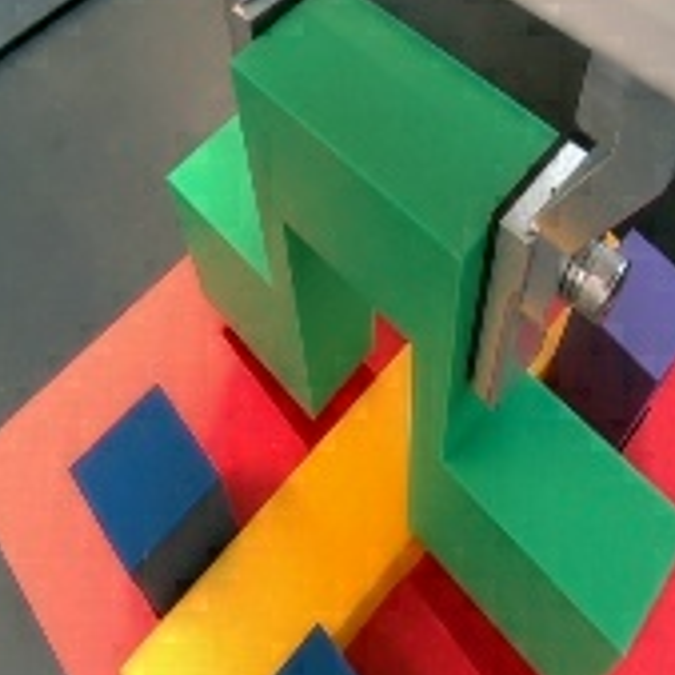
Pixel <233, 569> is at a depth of 182 mm.
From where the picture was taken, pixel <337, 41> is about 137 mm away.
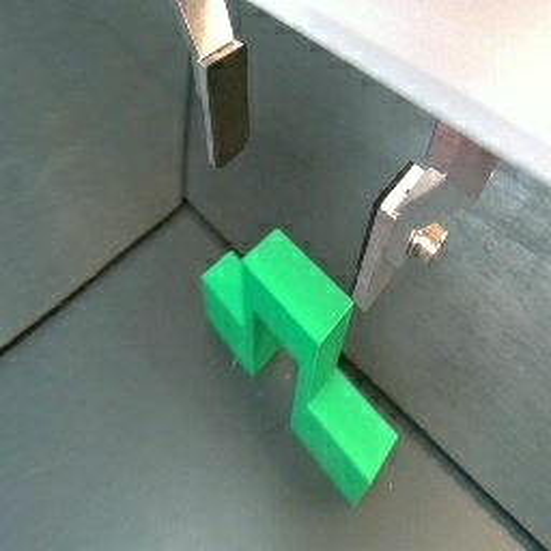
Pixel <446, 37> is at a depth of 63 mm.
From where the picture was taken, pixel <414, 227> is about 103 mm away.
